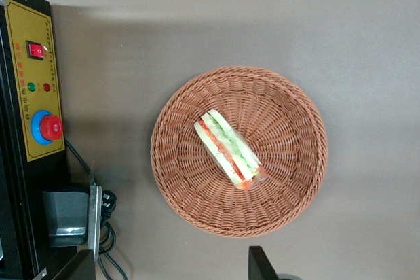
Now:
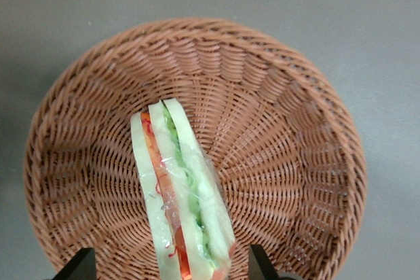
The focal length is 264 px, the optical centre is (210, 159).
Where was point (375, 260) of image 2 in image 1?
[357, 164]
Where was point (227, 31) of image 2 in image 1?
[228, 70]
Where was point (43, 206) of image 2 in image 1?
[165, 182]
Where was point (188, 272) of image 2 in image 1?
[242, 176]
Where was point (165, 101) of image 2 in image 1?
[208, 111]
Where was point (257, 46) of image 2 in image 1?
[244, 72]
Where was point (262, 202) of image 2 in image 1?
[274, 148]
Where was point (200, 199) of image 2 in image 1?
[239, 147]
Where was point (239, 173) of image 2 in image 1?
[256, 136]
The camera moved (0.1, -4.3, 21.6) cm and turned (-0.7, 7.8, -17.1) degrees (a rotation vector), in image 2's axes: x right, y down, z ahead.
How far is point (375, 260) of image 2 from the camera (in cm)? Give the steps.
In image 1: (357, 164)
Lens distortion: small
With the camera's turn undone = (357, 164) rotated by (0.7, -7.8, 17.1) degrees = (306, 196)
Disparity in x = 306 - 375 = -69 px
Pixels from centre = 306 - 210 = 96 px
Depth = (focal length × move right - pixels from centre × move ahead) / disparity = (264 × 0.1 - 96 × 21.6) / (-69) = (26.4 - 2073.6) / (-69) = -2047.2 / (-69) = 29.7 cm
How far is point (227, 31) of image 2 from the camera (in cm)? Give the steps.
In image 1: (228, 70)
Lens distortion: small
With the camera's turn undone = (228, 70) rotated by (0.7, -7.8, 17.1) degrees = (218, 71)
Disparity in y = 71 - 31 = 40 px
Pixels from centre = 71 - 159 = -88 px
Depth = (focal length × move down - pixels from centre × move ahead) / disparity = (264 × (-4.3) - (-88) × 21.6) / 40 = (-1135.2 - (-1900.8)) / 40 = 765.6 / 40 = 19.1 cm
